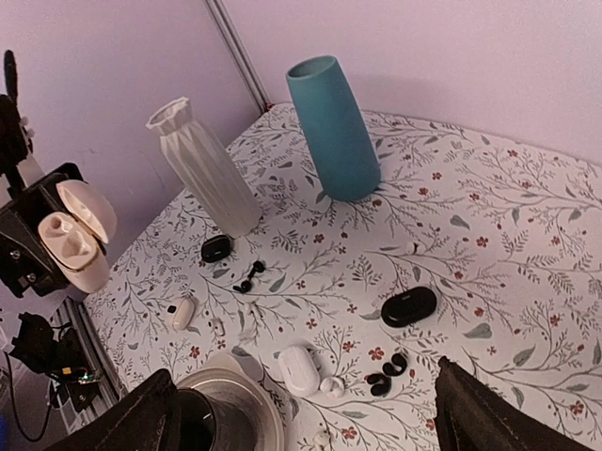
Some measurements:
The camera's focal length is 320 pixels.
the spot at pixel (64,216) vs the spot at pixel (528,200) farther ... the spot at pixel (528,200)
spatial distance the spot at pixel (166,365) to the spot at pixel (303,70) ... 47 cm
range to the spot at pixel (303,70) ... 40 cm
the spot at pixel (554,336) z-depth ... 27 cm
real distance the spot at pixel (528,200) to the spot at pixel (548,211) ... 4 cm
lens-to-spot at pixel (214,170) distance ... 44 cm
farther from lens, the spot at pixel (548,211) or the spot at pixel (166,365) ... the spot at pixel (166,365)
